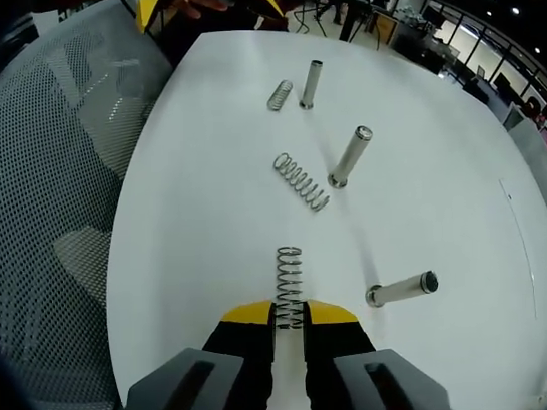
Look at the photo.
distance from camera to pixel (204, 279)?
roughly 12 centimeters

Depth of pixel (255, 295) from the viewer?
roughly 12 centimeters

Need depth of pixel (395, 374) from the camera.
roughly 4 centimeters

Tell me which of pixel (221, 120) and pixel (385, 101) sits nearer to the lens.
pixel (221, 120)

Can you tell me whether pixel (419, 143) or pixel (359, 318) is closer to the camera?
pixel (359, 318)

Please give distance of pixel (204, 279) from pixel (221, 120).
roughly 15 centimeters

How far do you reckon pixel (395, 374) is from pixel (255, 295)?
roughly 10 centimeters

